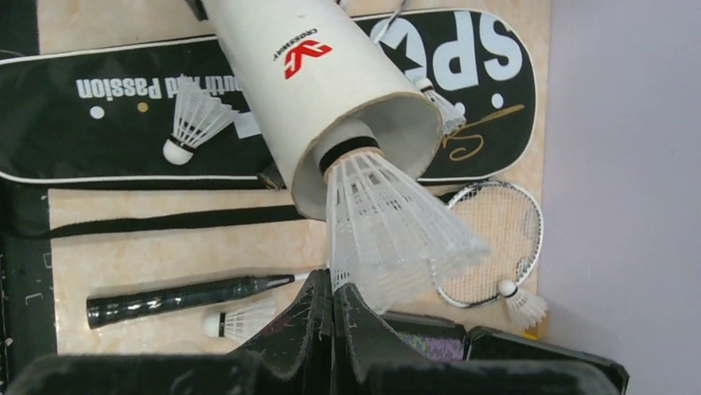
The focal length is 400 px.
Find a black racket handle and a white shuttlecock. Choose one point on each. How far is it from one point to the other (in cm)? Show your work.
Black racket handle: at (112, 308), depth: about 37.4 cm
White shuttlecock: at (204, 114), depth: about 37.9 cm
Gap across the image: about 20.3 cm
Depth gap = 37.9 - 37.4 = 0.5 cm
Total distance = sqrt(gap across the image^2 + depth gap^2) = sqrt(20.3^2 + 0.5^2) = 20.3 cm
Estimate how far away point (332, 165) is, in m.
0.151
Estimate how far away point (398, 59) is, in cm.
51.8
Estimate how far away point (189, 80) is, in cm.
39.4
